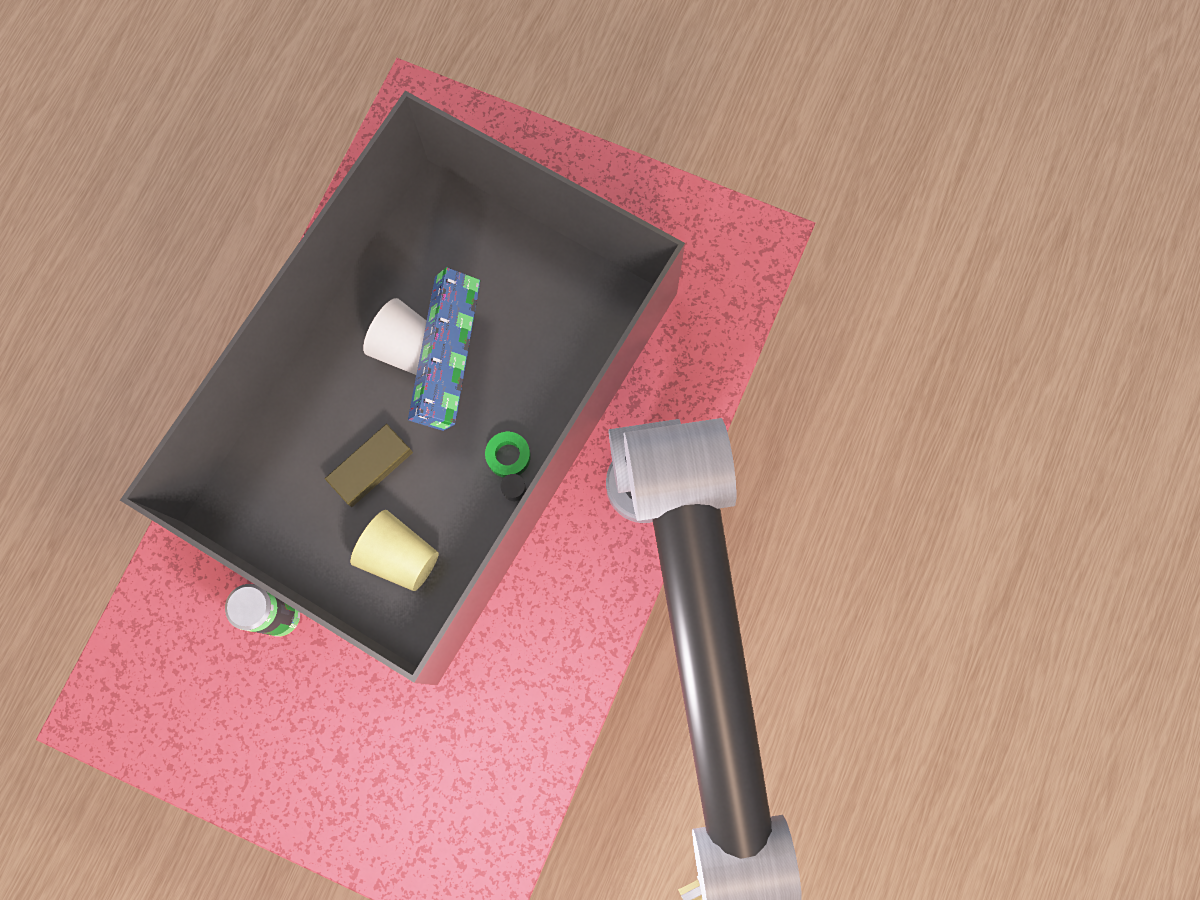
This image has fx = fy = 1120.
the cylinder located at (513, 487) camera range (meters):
1.42
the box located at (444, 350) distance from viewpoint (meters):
1.37
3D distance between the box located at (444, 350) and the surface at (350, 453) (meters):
0.20
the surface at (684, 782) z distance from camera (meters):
1.96
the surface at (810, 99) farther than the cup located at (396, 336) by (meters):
0.84
